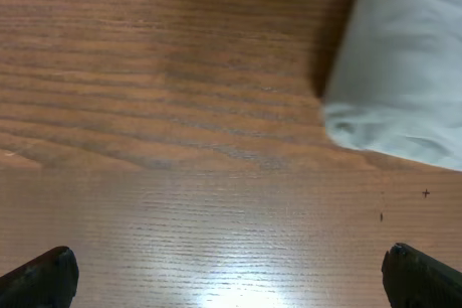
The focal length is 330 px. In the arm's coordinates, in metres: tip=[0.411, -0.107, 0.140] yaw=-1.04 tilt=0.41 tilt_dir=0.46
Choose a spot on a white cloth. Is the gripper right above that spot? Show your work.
White cloth: at (437, 97)
Where the gripper would land: (223, 183)
Gap right in the picture ≈ 0.161 m
Gap up in the picture ≈ 0.067 m
Picture right, in the arm's axes = (cos(yaw), sin(yaw)) = (cos(-1.04), sin(-1.04)) = (0.506, -0.862)
Picture up, in the arm's axes = (-sin(yaw), cos(yaw)) = (0.862, 0.506)
Move = gap right * picture right + gap up * picture up = 0.161 * (0.506, -0.862) + 0.067 * (0.862, 0.506) = (0.139, -0.105) m
Target = tip + move = (0.411, -0.107) + (0.139, -0.105) = (0.550, -0.212) m
Distance to move = sqrt(0.139^2 + (-0.105)^2) = 0.174 m
Lined up (within 0.02 m)? 0.174 >= 0.02, so no
